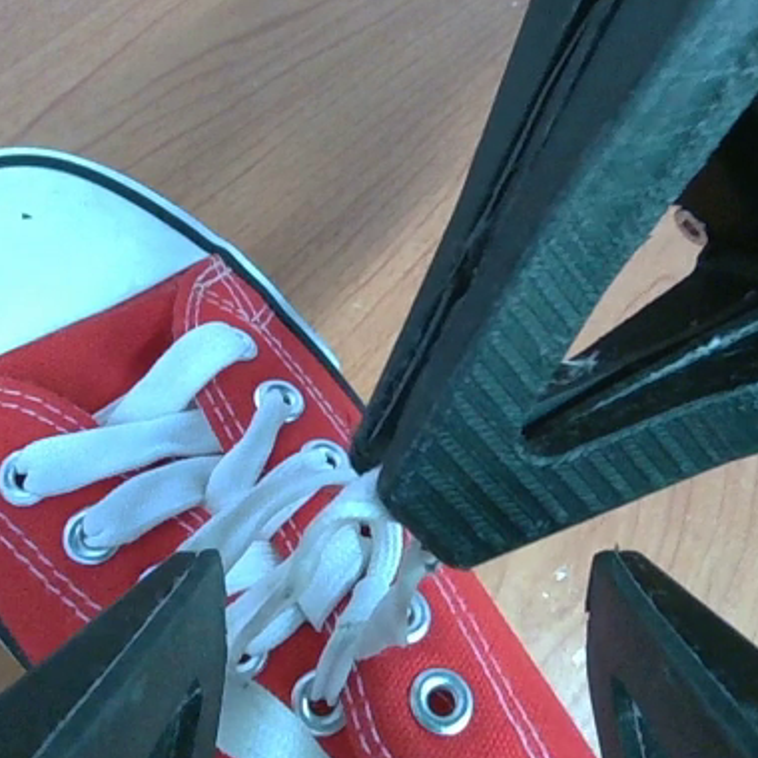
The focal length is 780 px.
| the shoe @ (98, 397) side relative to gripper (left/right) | Left. |
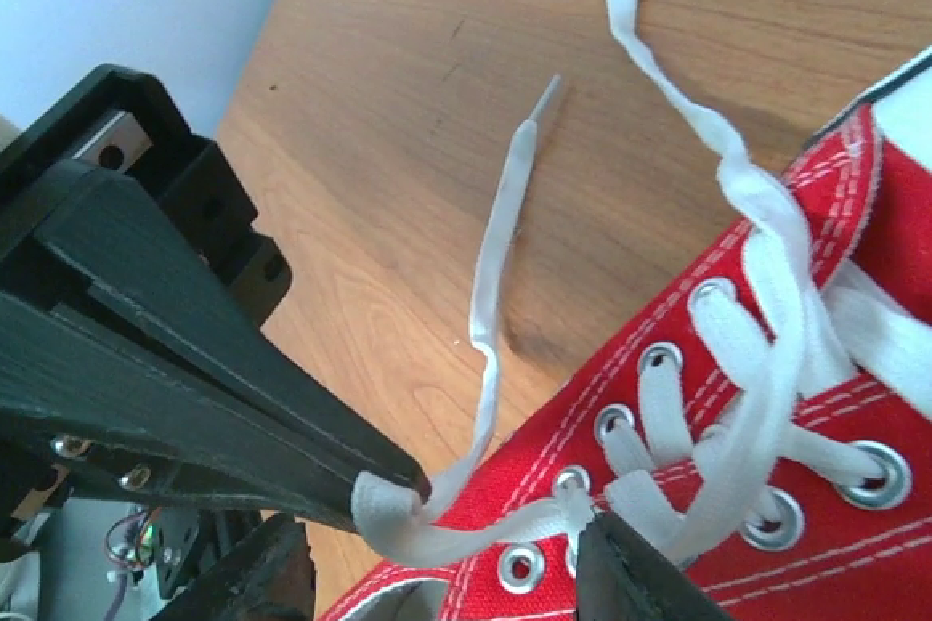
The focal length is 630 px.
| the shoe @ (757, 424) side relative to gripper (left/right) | Right. |
